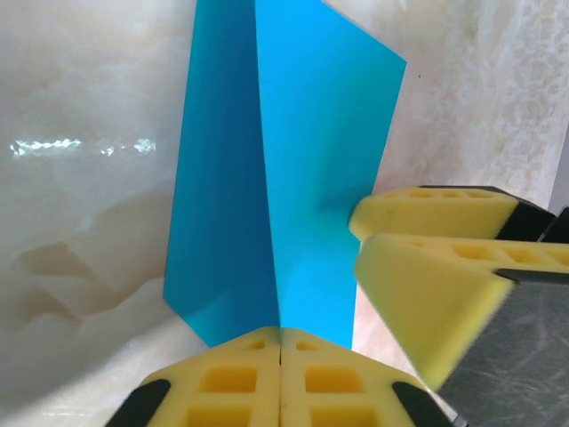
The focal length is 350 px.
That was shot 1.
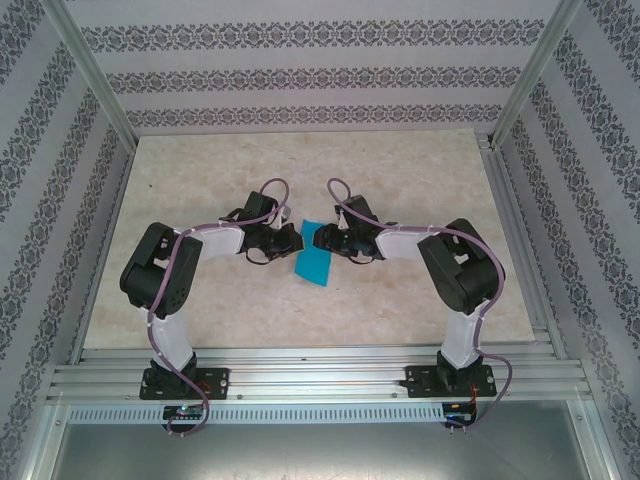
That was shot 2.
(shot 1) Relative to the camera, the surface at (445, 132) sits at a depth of 200 millimeters.
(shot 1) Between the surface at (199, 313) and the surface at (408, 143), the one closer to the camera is the surface at (199, 313).
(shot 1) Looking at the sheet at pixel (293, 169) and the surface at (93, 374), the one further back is the sheet at pixel (293, 169).
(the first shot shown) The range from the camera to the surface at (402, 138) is 168 millimeters.
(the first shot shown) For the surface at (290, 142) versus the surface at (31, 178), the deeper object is the surface at (290, 142).
